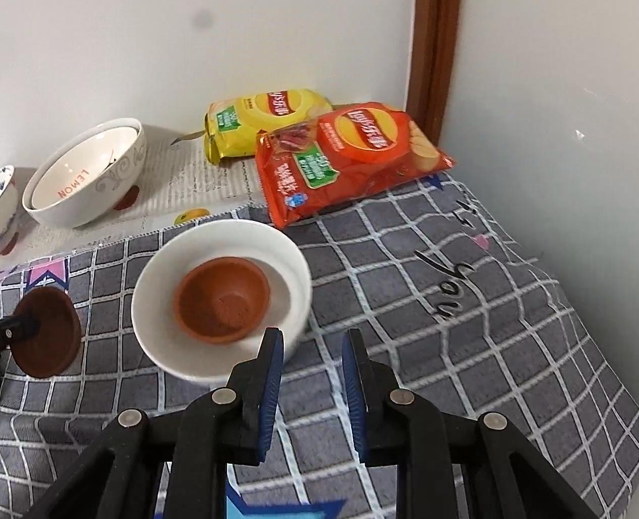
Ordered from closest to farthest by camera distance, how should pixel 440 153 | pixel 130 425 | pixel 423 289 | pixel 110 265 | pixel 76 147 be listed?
1. pixel 130 425
2. pixel 423 289
3. pixel 110 265
4. pixel 440 153
5. pixel 76 147

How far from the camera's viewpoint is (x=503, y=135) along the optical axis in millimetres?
366

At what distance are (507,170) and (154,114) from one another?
537 millimetres

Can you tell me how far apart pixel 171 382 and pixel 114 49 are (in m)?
0.434

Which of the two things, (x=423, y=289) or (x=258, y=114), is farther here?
(x=258, y=114)

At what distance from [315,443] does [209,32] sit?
485mm

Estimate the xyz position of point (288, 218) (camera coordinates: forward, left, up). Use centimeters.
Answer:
(26.7, 2.7, 3.6)

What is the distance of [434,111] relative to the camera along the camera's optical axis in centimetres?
47.8

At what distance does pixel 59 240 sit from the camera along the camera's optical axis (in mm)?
301

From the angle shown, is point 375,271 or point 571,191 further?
point 571,191

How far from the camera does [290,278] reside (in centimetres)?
20.9

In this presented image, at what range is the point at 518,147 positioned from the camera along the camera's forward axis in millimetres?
348

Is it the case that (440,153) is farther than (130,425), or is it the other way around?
(440,153)

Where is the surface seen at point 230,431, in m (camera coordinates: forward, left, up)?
(0.067, 0.022, -0.043)

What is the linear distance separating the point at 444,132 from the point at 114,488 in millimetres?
597

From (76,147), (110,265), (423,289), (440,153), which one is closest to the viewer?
(423,289)

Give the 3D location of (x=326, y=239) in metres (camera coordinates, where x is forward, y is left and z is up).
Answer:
(0.288, -0.007, 0.019)

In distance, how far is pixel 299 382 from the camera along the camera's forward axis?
0.621ft

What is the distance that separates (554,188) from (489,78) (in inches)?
7.21

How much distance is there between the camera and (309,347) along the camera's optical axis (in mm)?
220

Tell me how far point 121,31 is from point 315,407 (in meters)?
0.498

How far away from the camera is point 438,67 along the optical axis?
41.1cm

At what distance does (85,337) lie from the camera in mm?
221
